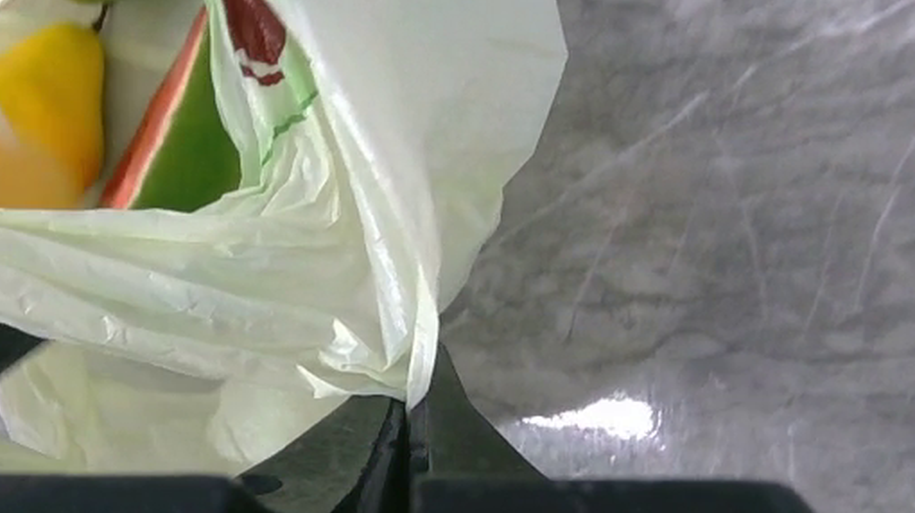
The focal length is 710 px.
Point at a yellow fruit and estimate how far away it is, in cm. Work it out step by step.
Location: (43, 94)
Endpoints: (25, 39), (103, 152)
Span in pixels = √((103 - 25)² + (152 - 39)²) = 137 px
Physical span ≈ 5.7 cm
Distance from the camera = focal length · physical span / span in pixels = 710 · 5.7 / 137 = 29.5 cm
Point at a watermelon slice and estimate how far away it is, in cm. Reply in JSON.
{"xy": [187, 130], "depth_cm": 26.8}
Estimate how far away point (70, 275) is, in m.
0.151
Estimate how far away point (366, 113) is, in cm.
12.8
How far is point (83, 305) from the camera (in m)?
0.152
